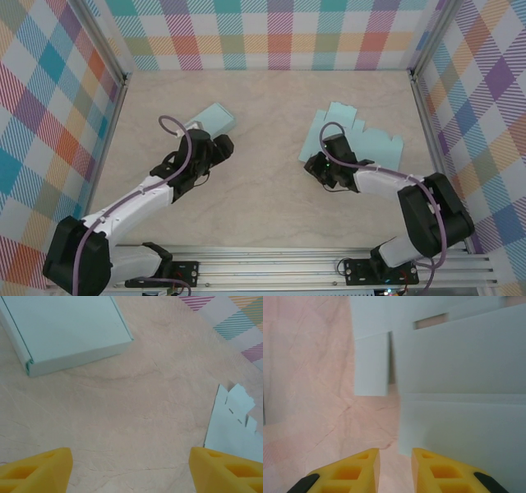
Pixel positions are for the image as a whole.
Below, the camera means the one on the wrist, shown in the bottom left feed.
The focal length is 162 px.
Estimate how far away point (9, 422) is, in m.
0.17
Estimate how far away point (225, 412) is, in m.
0.42
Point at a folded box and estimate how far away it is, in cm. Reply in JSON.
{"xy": [69, 332], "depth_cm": 19.6}
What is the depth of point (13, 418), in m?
0.18
